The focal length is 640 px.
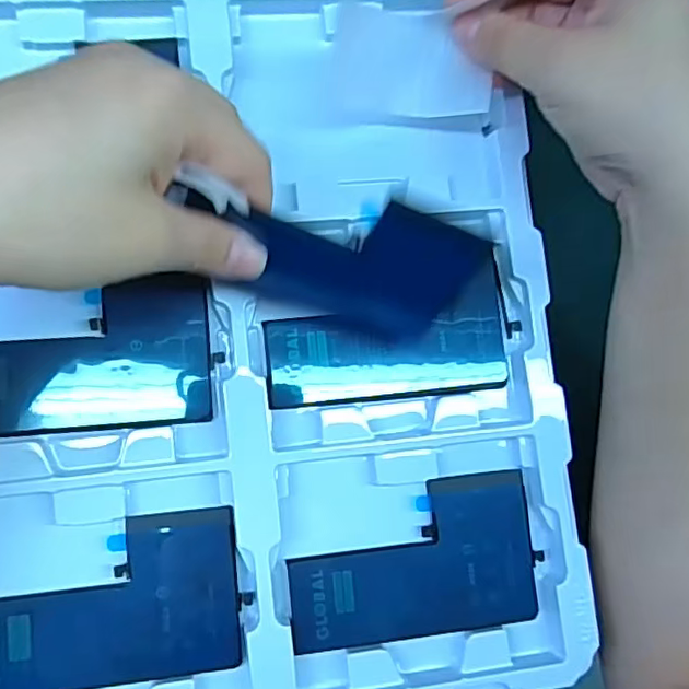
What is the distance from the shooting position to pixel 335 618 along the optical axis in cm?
26.9

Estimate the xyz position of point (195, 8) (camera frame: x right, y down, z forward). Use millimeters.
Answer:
(-66, -147, 278)

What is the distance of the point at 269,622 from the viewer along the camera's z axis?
257mm

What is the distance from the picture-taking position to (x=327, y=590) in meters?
0.270

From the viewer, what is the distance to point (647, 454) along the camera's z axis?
0.923ft

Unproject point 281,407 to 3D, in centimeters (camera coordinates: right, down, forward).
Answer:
(-2.8, 2.7, 27.6)

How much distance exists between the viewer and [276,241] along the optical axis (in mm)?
248

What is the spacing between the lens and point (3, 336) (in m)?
0.253

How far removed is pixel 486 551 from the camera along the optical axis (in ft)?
0.937

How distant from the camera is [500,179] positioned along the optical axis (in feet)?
0.994

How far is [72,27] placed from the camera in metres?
0.273

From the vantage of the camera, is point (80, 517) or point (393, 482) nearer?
point (80, 517)

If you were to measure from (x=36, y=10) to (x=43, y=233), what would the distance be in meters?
0.164

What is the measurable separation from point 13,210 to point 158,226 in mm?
42

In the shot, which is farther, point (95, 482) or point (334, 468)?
point (334, 468)

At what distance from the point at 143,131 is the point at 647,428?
0.757ft

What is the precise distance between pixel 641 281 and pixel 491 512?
0.115m

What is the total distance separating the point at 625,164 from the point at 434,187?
0.259 feet

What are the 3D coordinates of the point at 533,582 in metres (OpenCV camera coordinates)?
(0.083, 0.106, 0.291)

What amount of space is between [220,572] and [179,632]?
0.093 feet

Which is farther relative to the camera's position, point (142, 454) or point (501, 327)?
point (501, 327)
